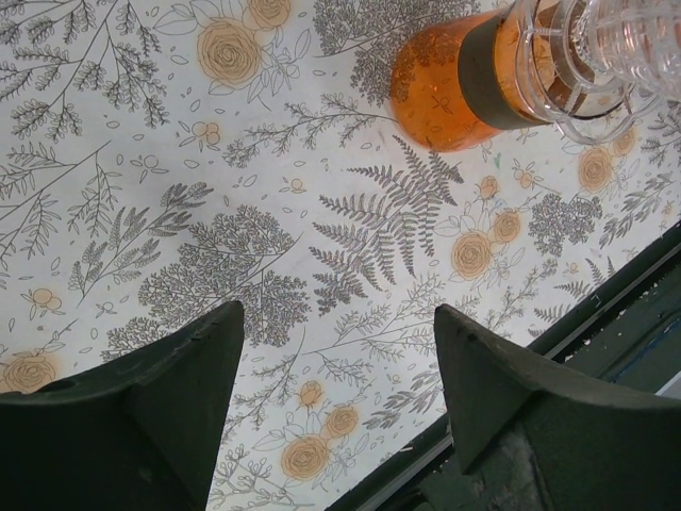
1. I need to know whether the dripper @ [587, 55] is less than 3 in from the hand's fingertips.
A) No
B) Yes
A)
